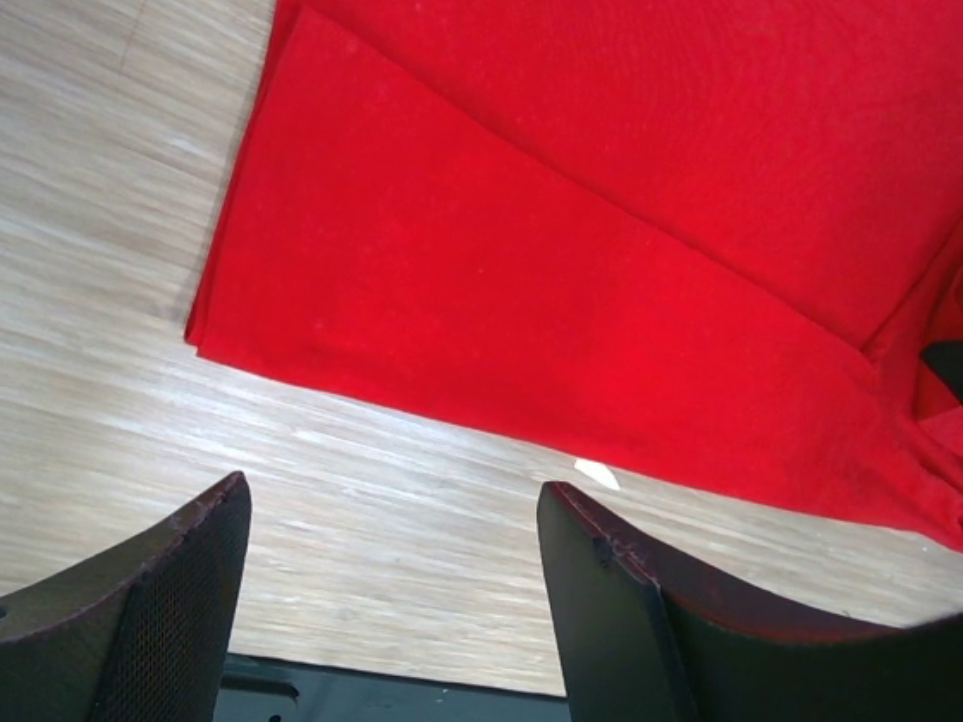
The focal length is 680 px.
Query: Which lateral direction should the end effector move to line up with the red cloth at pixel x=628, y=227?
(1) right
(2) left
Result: 1
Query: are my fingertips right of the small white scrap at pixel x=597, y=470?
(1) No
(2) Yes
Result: 1
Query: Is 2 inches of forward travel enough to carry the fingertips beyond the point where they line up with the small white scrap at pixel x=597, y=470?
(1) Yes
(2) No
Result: 2
